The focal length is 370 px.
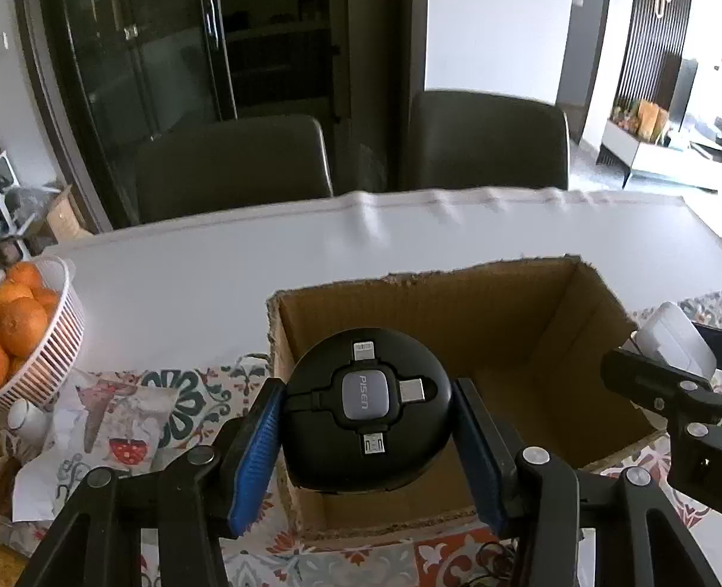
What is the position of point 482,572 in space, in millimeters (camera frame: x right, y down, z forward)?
(98, 227, 220)

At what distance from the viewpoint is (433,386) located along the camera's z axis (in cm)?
10.4

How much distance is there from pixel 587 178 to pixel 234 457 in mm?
2777

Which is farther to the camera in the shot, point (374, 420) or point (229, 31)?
point (229, 31)

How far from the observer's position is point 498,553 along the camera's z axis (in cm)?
23.0

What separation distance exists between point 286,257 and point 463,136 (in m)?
0.47

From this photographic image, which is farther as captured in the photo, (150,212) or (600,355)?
(150,212)

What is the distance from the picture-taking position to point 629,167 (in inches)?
75.08

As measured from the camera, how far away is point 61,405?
0.23m

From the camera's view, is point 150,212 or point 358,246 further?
point 150,212

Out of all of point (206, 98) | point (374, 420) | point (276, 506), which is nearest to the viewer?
point (374, 420)

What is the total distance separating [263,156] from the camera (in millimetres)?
564

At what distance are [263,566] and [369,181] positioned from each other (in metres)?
1.66

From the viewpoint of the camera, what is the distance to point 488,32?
1.03 m

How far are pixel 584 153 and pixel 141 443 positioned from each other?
3221 mm

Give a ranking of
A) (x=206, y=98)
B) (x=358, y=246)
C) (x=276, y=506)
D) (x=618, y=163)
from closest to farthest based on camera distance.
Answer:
(x=276, y=506) → (x=358, y=246) → (x=206, y=98) → (x=618, y=163)

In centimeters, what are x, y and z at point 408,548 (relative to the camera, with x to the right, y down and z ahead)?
(3.8, 20.6, 24.2)

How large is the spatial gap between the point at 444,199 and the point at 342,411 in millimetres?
518

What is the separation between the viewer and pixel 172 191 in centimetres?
57.2

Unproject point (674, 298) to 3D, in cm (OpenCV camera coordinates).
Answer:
(48.2, 0.8, 40.7)

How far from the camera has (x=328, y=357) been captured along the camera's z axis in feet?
0.37

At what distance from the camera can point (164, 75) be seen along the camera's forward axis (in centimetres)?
109.3

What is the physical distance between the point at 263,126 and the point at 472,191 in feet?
1.21
